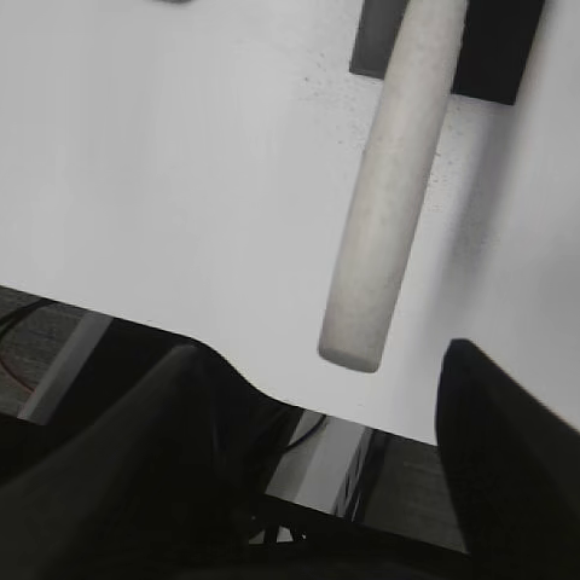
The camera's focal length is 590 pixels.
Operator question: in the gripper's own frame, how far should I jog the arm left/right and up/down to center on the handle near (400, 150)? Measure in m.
Right: 0.021 m; up: 0.039 m
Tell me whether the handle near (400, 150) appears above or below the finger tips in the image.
Above
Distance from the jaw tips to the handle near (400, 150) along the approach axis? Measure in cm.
About 4.6 cm
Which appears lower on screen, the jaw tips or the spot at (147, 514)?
The spot at (147, 514)
